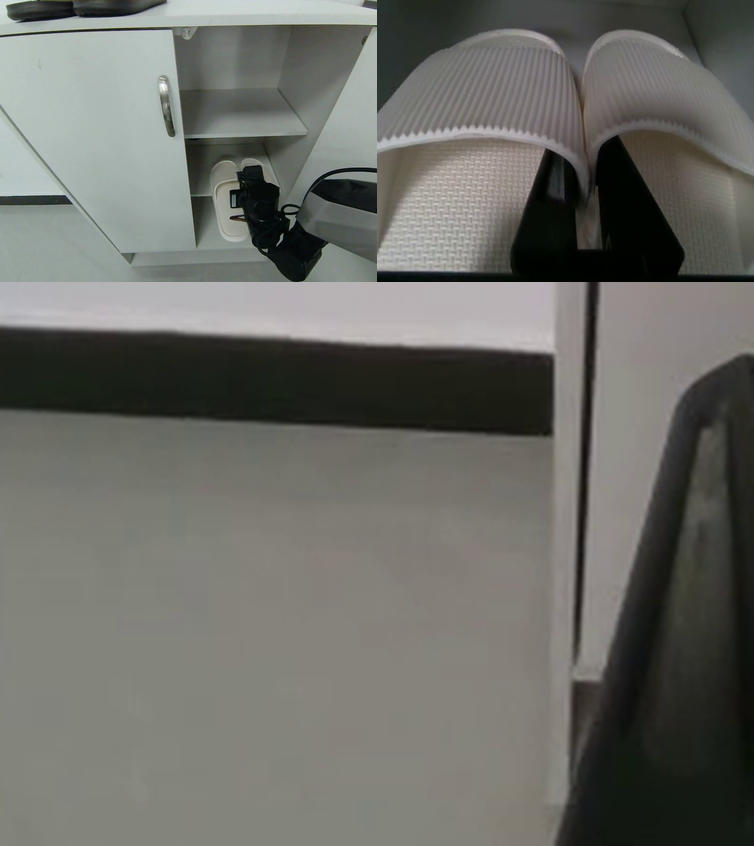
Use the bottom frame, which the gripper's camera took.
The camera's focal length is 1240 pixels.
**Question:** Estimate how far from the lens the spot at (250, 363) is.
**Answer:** 27.6 inches.

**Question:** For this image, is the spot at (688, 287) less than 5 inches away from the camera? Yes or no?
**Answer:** No.

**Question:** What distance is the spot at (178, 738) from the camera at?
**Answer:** 25.1 inches.

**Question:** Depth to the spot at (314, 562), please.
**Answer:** 26.8 inches.

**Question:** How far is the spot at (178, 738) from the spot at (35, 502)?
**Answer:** 6.7 inches.

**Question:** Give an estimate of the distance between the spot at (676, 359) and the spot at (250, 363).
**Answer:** 15.6 inches.

